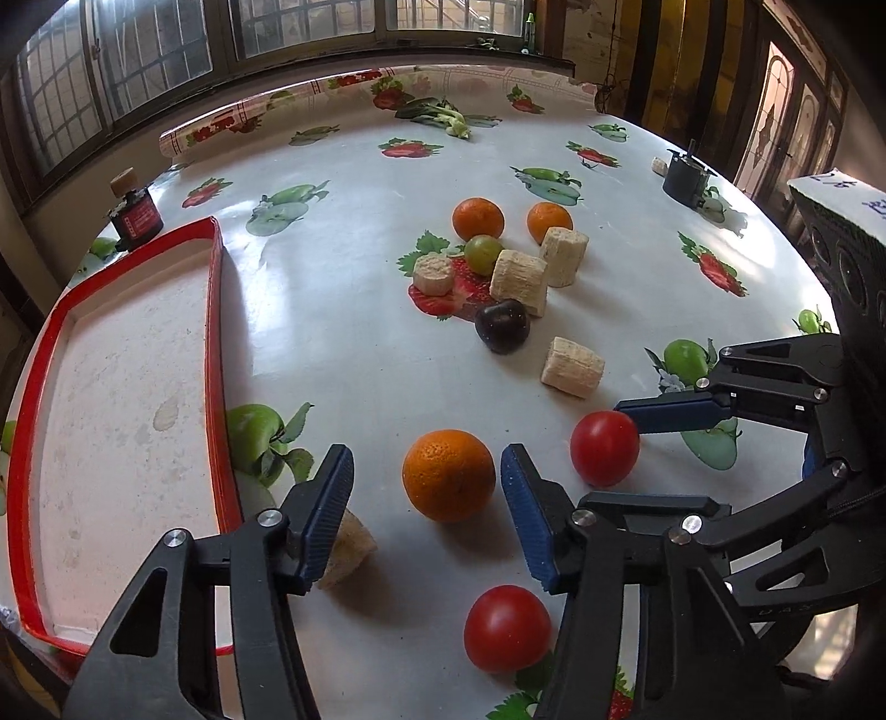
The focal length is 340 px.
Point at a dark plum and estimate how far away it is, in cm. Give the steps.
Pixel: (503, 325)
Opposite edges: (478, 336), (530, 319)
Size in pixels = √((530 - 478)² + (336 - 319)²) = 55 px
Real size ≈ 2.8 cm
Distance from the camera = focal length · real size / size in pixels = 340 · 2.8 / 55 = 17.3 cm
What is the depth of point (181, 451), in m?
0.14
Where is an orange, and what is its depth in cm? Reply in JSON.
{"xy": [449, 483], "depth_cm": 11.1}
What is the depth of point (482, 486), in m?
0.12
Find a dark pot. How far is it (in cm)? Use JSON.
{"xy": [684, 178], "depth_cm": 29.0}
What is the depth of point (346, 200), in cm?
27.9
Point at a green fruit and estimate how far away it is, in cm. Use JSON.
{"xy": [483, 253], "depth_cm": 20.1}
